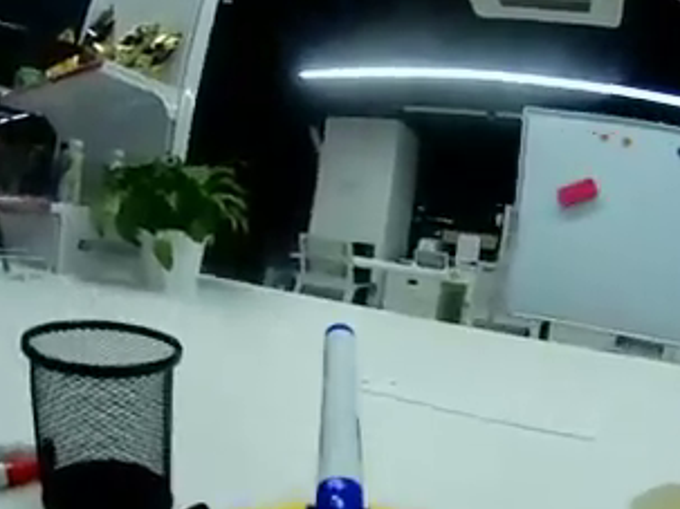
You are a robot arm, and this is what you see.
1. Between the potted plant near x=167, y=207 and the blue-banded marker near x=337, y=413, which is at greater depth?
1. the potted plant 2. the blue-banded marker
1.
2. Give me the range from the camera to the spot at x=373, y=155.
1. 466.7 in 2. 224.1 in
2.
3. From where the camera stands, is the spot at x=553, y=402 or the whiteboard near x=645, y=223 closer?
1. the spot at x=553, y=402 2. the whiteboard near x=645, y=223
1.
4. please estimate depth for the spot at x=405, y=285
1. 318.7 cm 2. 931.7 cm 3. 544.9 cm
1.
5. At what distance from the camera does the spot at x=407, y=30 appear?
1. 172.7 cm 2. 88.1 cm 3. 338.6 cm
3.
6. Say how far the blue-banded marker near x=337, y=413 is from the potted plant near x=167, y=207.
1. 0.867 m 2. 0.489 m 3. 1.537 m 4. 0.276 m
1.
